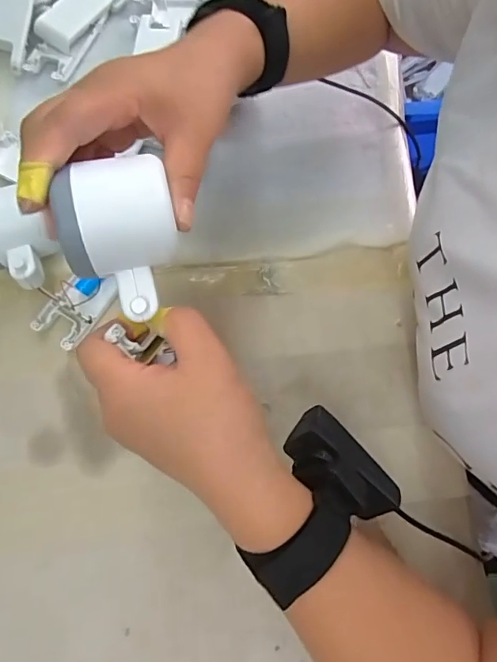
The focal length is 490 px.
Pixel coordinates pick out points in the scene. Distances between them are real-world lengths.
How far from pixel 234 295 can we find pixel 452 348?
199 mm

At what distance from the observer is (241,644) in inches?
13.74

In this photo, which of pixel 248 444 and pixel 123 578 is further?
pixel 123 578

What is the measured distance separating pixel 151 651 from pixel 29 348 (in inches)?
9.28

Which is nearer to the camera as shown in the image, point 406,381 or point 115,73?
point 115,73

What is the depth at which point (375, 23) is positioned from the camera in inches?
13.45

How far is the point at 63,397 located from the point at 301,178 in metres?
0.273

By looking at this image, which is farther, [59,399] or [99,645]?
[59,399]

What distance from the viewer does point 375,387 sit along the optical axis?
15.18 inches

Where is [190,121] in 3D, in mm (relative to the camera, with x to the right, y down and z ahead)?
(-29, -115, 261)

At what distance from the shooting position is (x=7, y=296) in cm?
41.8

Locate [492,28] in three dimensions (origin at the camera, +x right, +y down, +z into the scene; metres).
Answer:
(0.139, -0.172, 0.250)

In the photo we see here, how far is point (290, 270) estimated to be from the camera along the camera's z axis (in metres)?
0.415

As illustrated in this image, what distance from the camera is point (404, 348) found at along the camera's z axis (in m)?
0.391

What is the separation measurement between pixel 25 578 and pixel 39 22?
0.476 metres

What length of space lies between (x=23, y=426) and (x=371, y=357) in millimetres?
275

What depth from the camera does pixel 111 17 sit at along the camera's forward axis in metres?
0.482

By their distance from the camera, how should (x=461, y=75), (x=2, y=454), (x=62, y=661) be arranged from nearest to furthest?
1. (x=461, y=75)
2. (x=62, y=661)
3. (x=2, y=454)

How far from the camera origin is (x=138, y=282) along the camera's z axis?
25.9 cm

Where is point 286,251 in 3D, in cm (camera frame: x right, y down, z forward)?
(3.6, -7.1, 41.8)

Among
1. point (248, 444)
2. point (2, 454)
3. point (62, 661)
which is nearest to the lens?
point (248, 444)

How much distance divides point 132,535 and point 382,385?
0.219 meters

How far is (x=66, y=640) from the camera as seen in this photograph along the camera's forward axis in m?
0.355
